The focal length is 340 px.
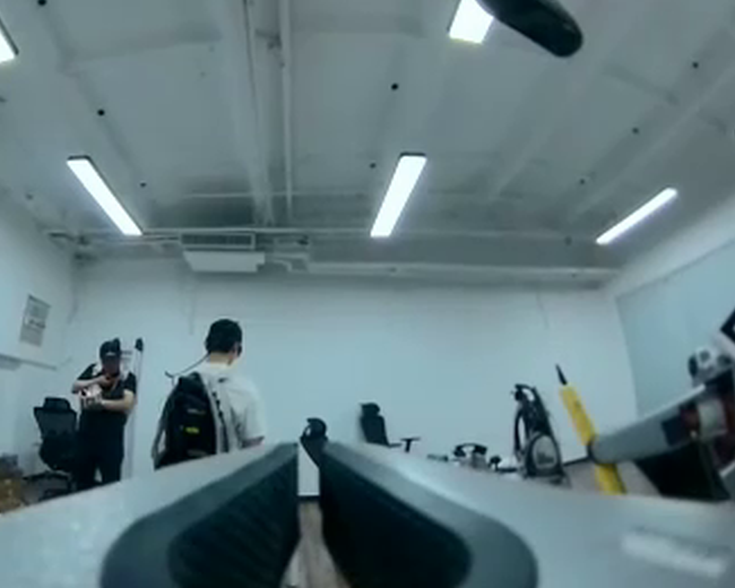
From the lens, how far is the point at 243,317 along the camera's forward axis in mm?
3656

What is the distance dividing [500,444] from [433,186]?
3.15m

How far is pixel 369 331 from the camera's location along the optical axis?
3971 mm

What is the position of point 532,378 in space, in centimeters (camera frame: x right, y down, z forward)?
(214.6, 108.9, 430.3)

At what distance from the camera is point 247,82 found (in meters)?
1.99

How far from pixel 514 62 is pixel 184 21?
2.45 metres

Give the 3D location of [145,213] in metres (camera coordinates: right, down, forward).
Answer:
(-2.428, -0.896, 3.184)

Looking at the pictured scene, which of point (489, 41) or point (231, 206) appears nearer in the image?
point (489, 41)

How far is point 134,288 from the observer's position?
3405 millimetres

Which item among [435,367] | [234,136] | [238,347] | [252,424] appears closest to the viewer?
[252,424]

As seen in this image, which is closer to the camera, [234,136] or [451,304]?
[234,136]

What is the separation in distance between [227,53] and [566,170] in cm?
385.1

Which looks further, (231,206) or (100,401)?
(231,206)

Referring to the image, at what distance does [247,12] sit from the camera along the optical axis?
4.913ft

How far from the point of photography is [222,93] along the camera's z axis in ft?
6.99

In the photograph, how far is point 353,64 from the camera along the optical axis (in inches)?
87.57

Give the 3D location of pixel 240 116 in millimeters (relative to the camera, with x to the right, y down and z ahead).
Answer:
(-919, -1359, 2257)

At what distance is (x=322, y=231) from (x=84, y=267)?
9.971 ft

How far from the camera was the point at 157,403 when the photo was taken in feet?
10.28

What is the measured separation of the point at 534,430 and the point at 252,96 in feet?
8.58

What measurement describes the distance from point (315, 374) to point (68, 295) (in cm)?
315.7

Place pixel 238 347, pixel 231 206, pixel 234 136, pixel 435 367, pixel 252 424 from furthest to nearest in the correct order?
1. pixel 435 367
2. pixel 231 206
3. pixel 234 136
4. pixel 238 347
5. pixel 252 424

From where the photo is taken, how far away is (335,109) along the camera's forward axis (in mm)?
2607
